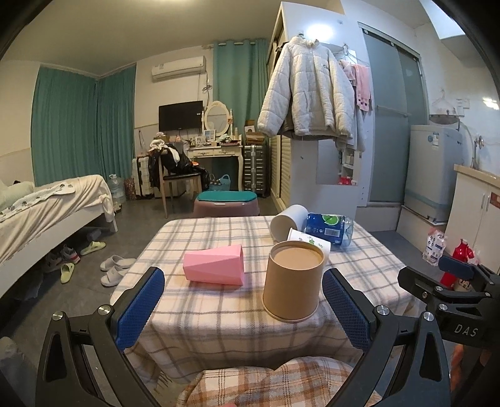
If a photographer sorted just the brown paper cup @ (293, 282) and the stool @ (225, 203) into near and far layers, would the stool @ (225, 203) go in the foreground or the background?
the background
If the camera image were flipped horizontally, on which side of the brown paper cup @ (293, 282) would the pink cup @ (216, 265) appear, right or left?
right
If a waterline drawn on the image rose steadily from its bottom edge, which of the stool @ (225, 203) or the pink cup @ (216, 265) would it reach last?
the stool
